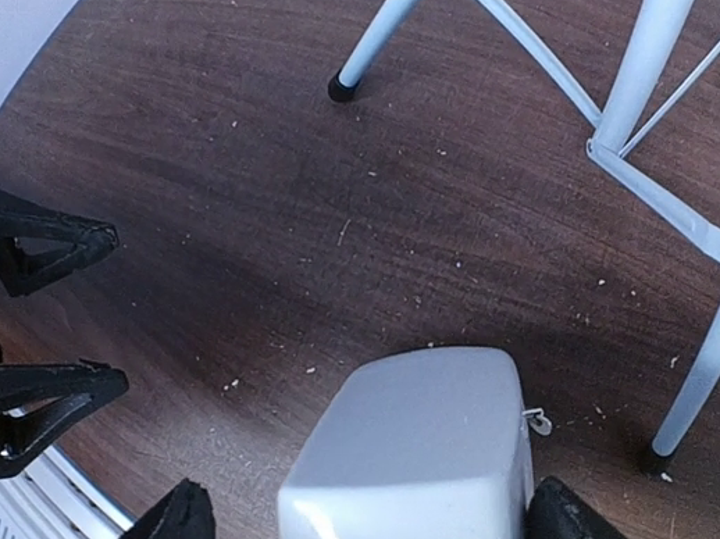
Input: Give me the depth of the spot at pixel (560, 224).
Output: around 0.271 meters
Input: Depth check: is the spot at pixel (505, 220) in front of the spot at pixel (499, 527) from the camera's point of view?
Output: no
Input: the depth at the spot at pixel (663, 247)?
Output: around 0.253 meters
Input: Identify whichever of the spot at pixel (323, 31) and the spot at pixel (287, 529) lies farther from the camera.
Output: the spot at pixel (323, 31)
